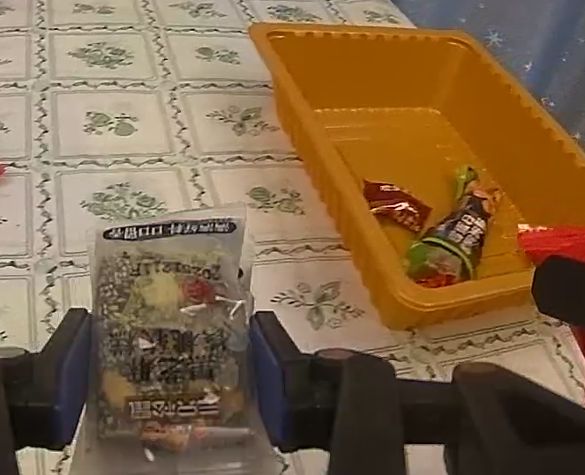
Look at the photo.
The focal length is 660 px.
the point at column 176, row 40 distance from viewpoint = 21.5 inches
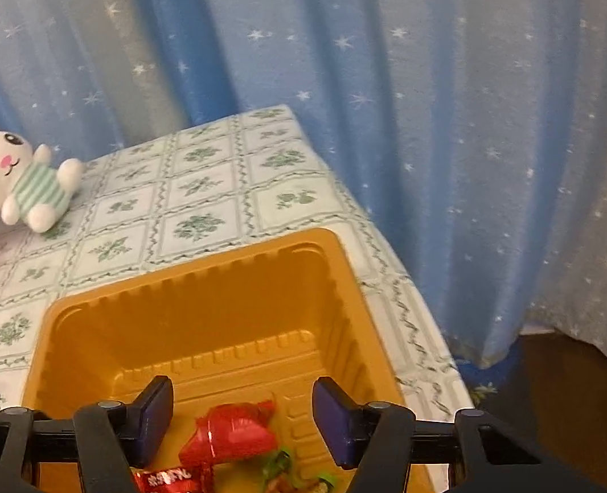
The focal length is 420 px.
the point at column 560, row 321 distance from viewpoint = 40.8 inches
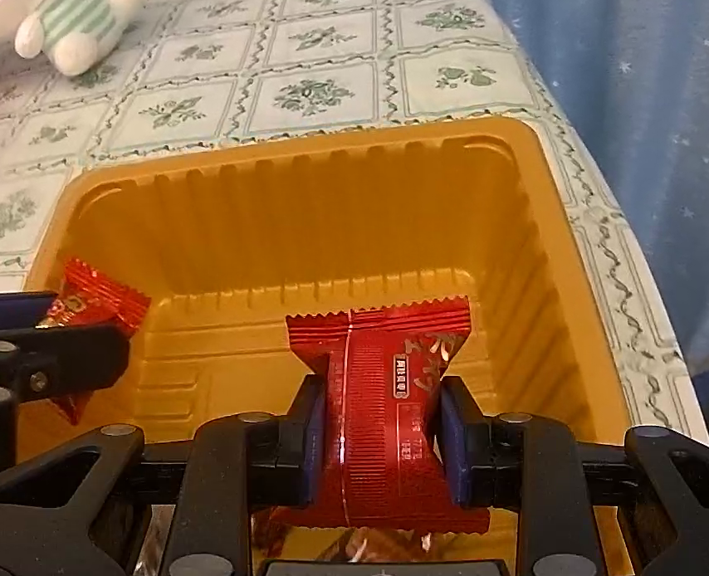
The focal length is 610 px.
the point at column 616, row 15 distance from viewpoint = 24.5 inches
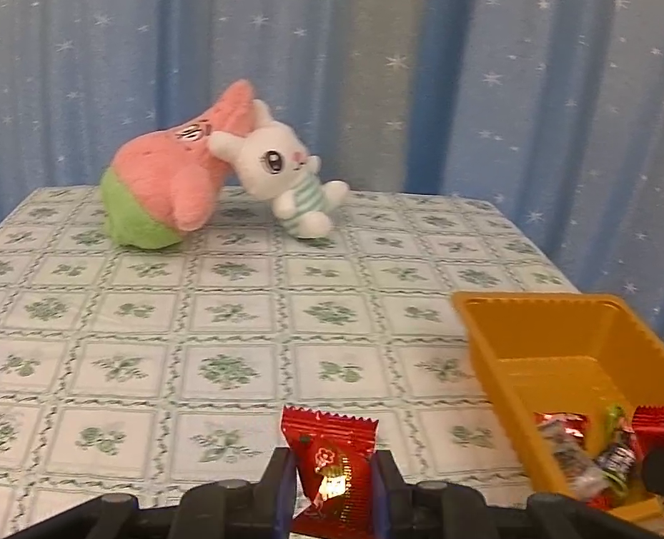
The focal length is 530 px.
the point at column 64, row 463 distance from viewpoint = 13.5 inches
